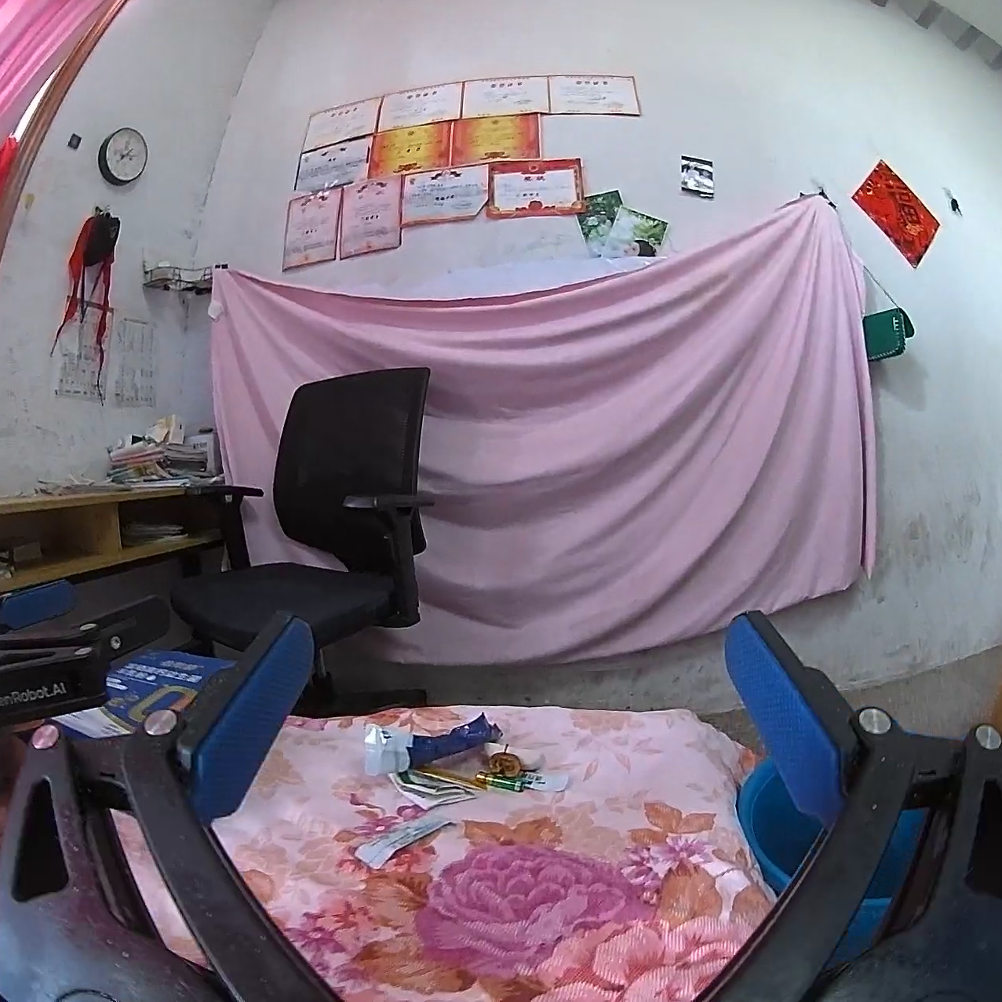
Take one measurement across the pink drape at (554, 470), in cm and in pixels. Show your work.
Real size ≈ 89.8 cm
Edge pixels: (532, 292), (578, 658)
Size in the image = √((578 − 532)² + (658 − 292)²) = 369 px
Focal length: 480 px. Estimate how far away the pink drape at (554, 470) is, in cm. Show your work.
Depth = focal length × real size / size in the image = 480 × 89.8 / 369 = 116.8 cm
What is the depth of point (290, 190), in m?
1.233
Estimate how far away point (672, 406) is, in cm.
108.4
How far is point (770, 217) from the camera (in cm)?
105.2
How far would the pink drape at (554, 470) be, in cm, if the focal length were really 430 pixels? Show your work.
Depth = focal length × real size / size in the image = 430 × 89.8 / 369 = 104.6 cm
